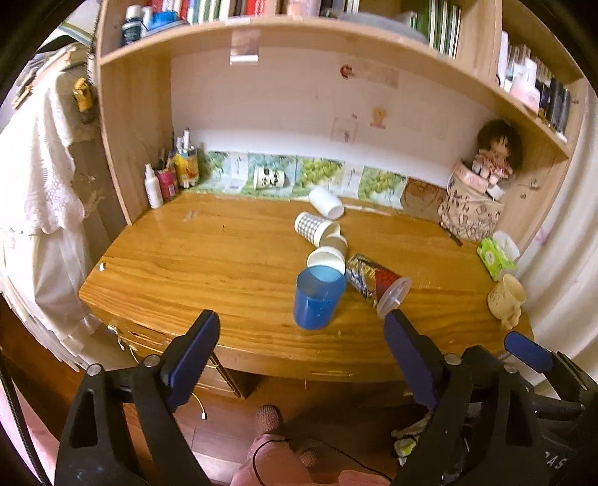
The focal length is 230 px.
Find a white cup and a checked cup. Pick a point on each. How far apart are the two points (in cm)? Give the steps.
White cup: at (326, 203), depth ≈ 57.2 cm
Checked cup: at (314, 227), depth ≈ 47.6 cm
Gap in the image plane ≈ 8.1 cm
Depth gap = 57.2 − 47.6 = 9.6 cm
Distance = √(gap in the image plane² + depth gap²) = √(8.1² + 9.6²) = 12.6 cm
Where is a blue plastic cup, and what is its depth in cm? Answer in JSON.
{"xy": [318, 297], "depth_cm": 30.1}
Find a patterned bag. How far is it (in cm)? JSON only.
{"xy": [472, 209], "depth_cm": 54.7}
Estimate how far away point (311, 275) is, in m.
0.323
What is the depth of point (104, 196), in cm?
43.6
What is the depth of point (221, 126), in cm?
60.2
